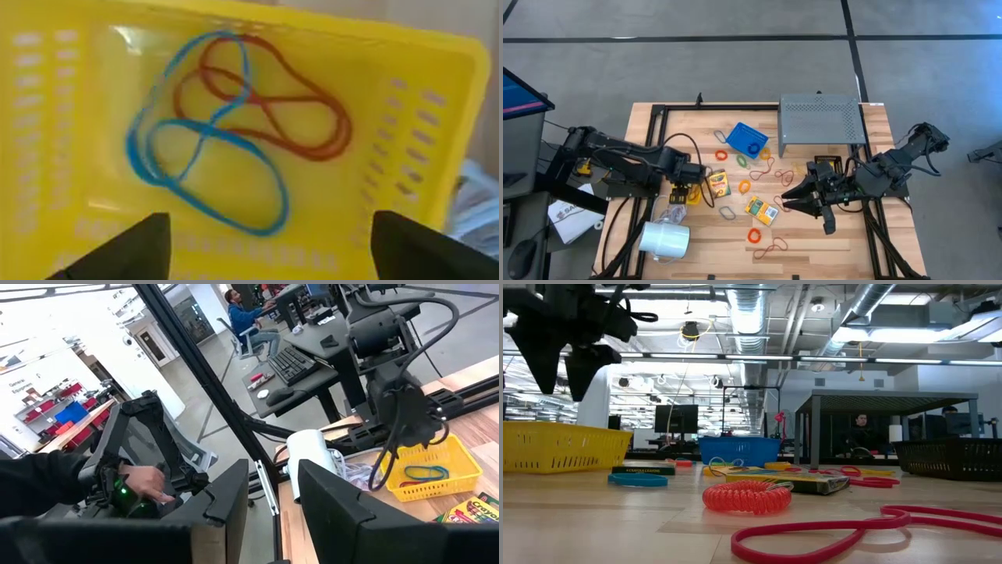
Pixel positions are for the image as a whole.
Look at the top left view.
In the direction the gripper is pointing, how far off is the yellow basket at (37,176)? Approx. 6.2 centimetres.
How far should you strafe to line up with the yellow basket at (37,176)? Left by 8.6 centimetres.
